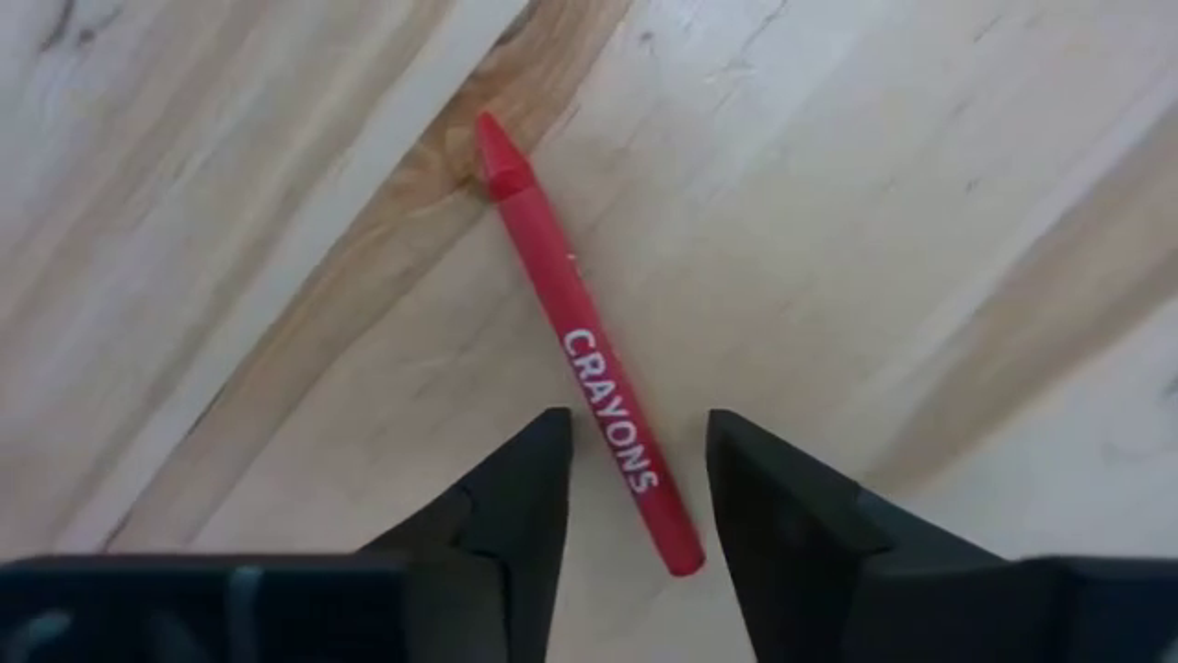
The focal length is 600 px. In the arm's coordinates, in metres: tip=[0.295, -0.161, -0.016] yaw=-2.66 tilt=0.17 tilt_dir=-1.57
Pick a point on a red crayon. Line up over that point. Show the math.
Red crayon: at (588, 341)
Spot straight below the gripper: (648, 440)
Error right in the picture ≈ -0.011 m
Error up in the picture ≈ 0.019 m
Picture right, in the arm's axes = (cos(yaw), sin(yaw)) = (cos(-2.66), sin(-2.66)) = (-0.886, -0.463)
Picture up, in the arm's axes = (-sin(yaw), cos(yaw)) = (0.463, -0.886)
Move = error right * picture right + error up * picture up = -0.011 * (-0.886, -0.463) + 0.019 * (0.463, -0.886) = (0.019, -0.012) m
New position = tip + move = (0.295, -0.161) + (0.019, -0.012) = (0.314, -0.173) m
Length of the move = sqrt(0.019^2 + (-0.012)^2) = 0.022 m
Lined up already (within 0.02 m)? 0.022 >= 0.02, so no
